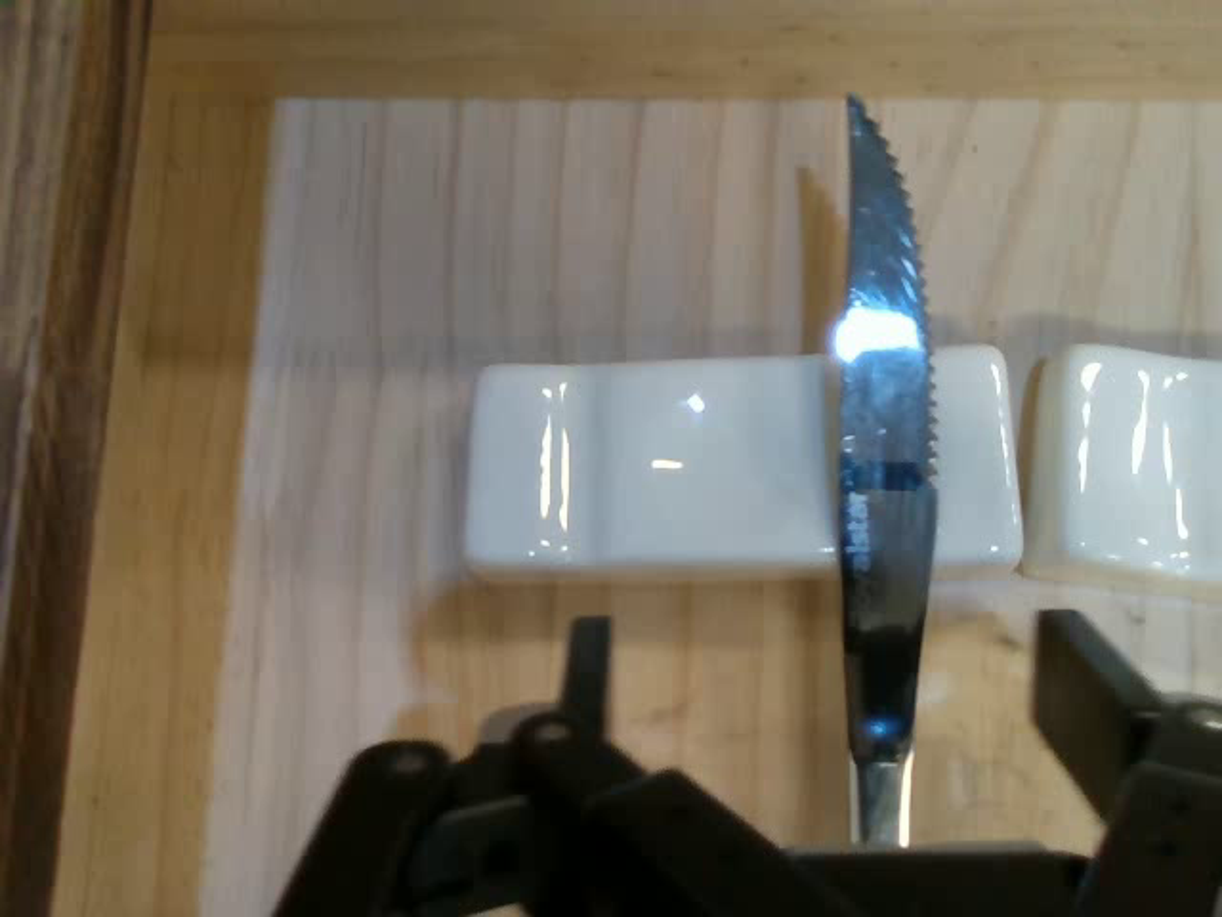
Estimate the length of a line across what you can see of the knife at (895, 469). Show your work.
Actual span ≈ 1.7 cm
Opposite edges: (838, 471), (932, 469)
Span in pixels = √((932 - 838)² + (471 - 469)²) = 94 px
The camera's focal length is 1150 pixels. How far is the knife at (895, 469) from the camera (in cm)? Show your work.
Depth = focal length · actual span / span in pixels = 1150 · 1.7 / 94 = 20.8 cm
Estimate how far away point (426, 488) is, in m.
0.251
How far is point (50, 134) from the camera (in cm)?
14.9
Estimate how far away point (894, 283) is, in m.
0.225
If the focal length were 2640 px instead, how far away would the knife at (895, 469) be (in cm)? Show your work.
Depth = focal length · actual span / span in pixels = 2640 · 1.7 / 94 = 47.7 cm
